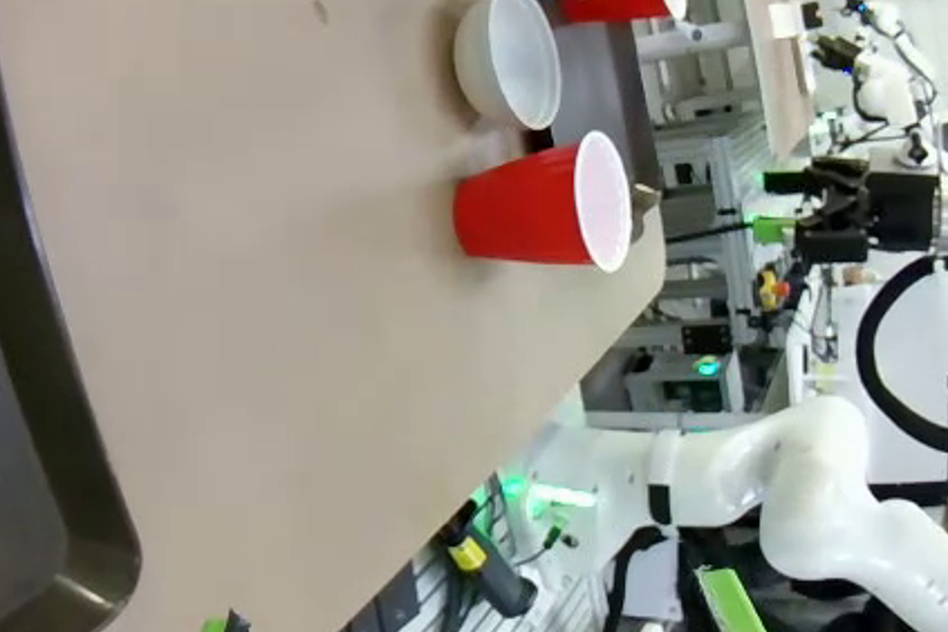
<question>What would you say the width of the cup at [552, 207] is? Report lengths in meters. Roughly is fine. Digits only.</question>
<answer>0.08</answer>
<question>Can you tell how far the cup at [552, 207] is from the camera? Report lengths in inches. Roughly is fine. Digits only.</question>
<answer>21</answer>
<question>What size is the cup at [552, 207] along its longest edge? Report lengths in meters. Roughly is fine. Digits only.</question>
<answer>0.13</answer>
